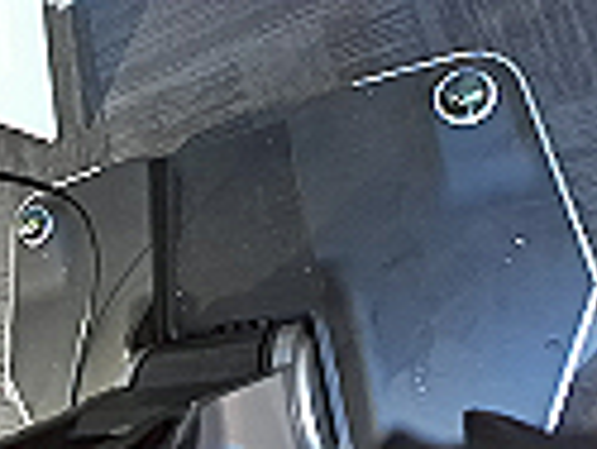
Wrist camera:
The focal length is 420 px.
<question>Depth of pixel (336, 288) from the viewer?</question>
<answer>around 16.0 inches</answer>
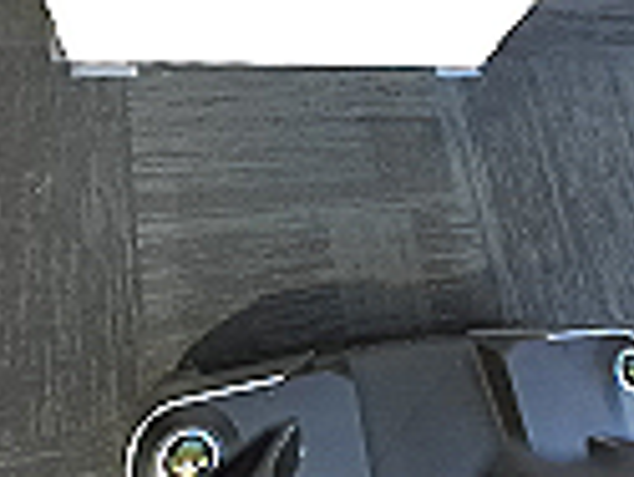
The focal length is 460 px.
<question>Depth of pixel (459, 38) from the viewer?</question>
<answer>around 34.3 inches</answer>
